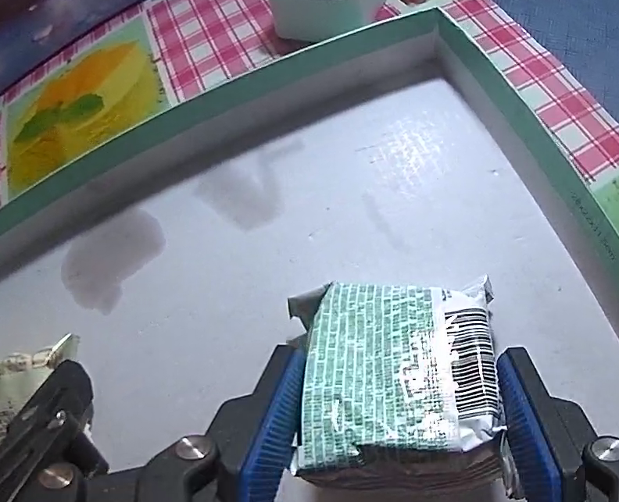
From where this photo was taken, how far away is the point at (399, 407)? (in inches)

From the viewpoint of this photo, the point at (399, 407) is 4.2 inches away.

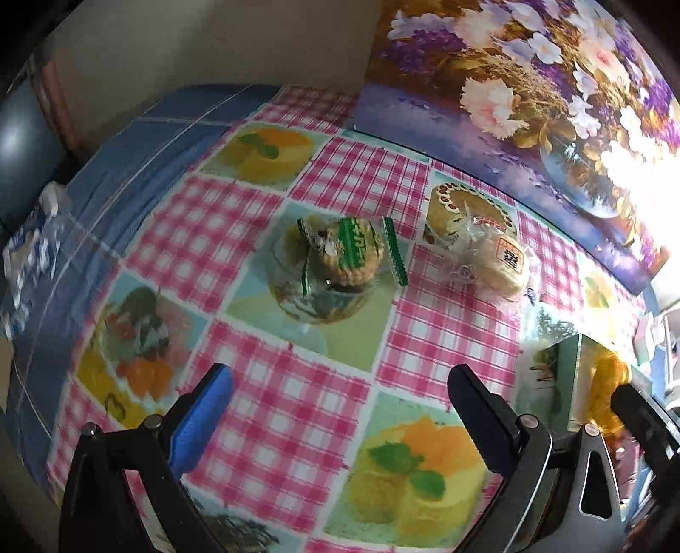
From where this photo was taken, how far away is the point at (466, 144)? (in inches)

From the viewpoint of this photo, the point at (466, 144) is 9.8 inches away.

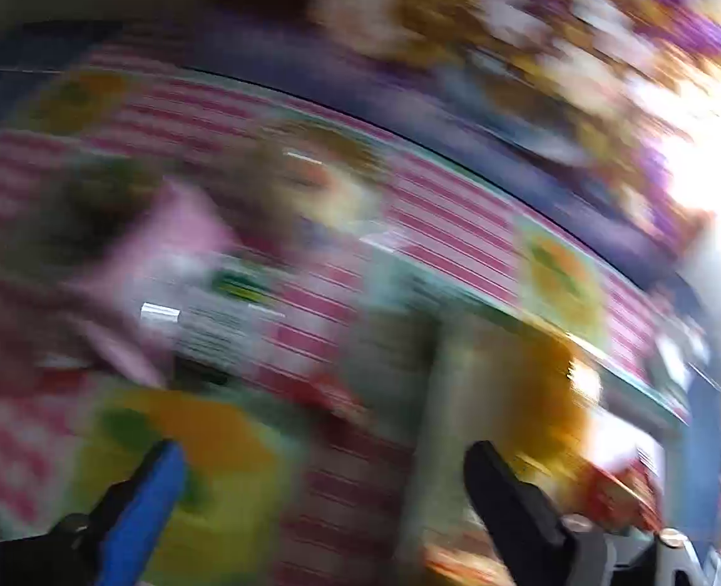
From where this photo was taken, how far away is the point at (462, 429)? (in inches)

From the viewpoint of this photo, the point at (462, 429) is 8.5 inches away.

